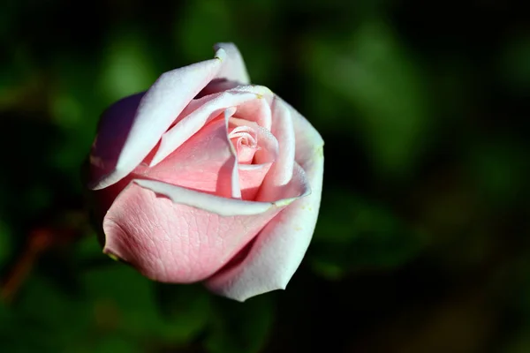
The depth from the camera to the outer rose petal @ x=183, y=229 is 24 cm.
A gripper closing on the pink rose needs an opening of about 6 cm.
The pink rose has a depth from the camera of 23 cm.
